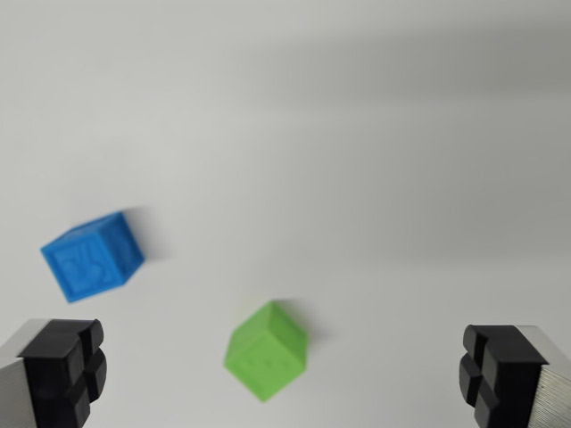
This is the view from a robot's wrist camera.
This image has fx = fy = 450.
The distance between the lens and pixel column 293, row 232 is 42.0 cm.
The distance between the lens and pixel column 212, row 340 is 45.4 cm.
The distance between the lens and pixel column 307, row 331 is 44.9 cm.
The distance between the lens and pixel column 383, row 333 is 44.8 cm.
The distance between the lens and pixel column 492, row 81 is 38.0 cm.
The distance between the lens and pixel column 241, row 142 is 39.8 cm.
